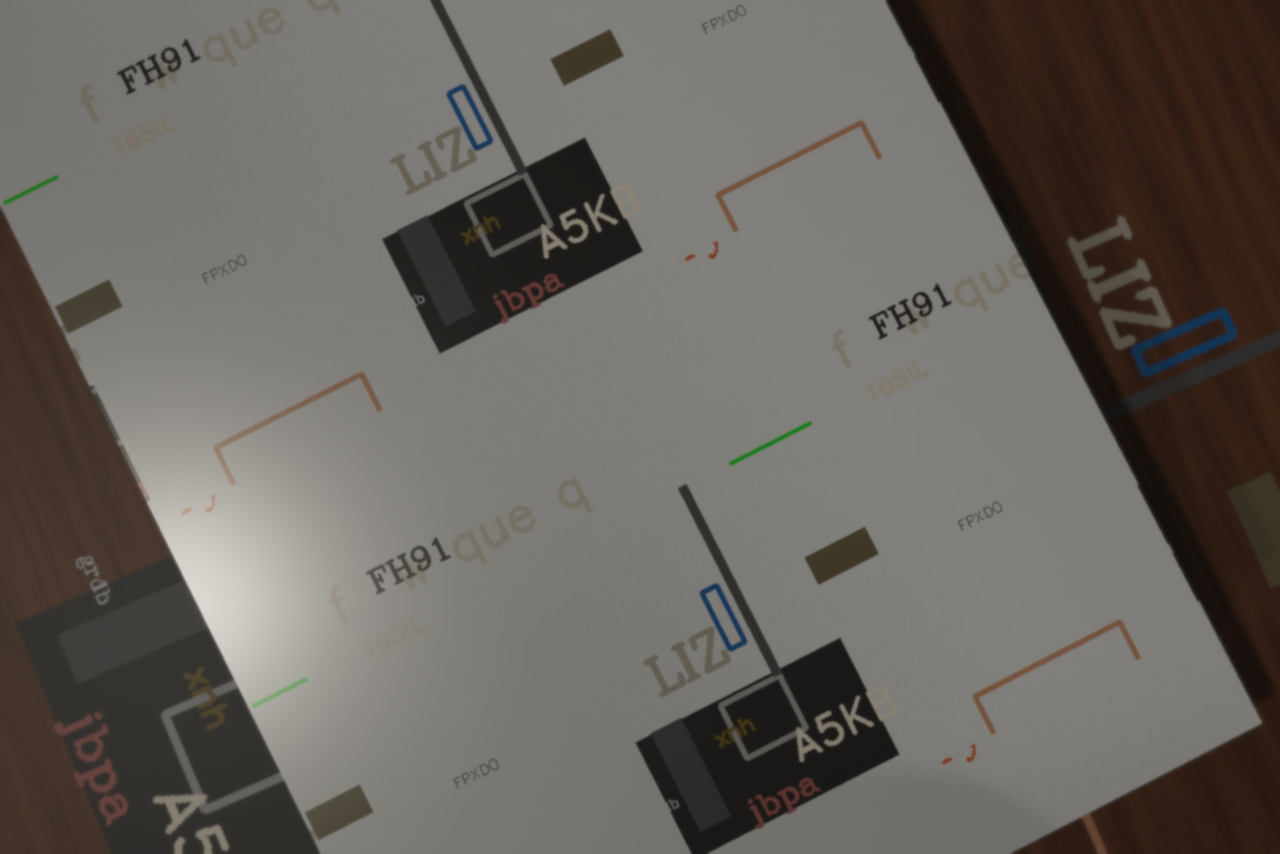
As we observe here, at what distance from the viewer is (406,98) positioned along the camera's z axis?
296 mm

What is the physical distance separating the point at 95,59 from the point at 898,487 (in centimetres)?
16.5

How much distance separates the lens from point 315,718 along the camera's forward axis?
29.1cm

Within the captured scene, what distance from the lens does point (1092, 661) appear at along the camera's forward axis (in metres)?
0.292

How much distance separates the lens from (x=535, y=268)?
0.967 ft

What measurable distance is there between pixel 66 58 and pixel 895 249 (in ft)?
0.507

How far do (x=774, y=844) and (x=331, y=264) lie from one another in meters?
0.131

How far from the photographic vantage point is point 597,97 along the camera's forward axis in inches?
11.67

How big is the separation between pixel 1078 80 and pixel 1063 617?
112 mm

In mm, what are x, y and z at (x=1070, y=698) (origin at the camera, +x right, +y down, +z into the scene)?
(77, 49, 292)

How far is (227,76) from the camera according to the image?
29.6 cm

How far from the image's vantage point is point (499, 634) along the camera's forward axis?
11.49 inches

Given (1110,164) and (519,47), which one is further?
(1110,164)

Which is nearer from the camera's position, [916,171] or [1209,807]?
[916,171]

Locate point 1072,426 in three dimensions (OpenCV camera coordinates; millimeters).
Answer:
(78, 0, 294)

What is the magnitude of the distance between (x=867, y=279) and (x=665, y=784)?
0.321 ft

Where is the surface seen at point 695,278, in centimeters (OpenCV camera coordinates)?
(1.0, -2.7, 29.5)

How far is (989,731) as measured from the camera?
0.957 ft

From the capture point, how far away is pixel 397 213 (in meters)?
0.295

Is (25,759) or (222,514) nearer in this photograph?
(222,514)
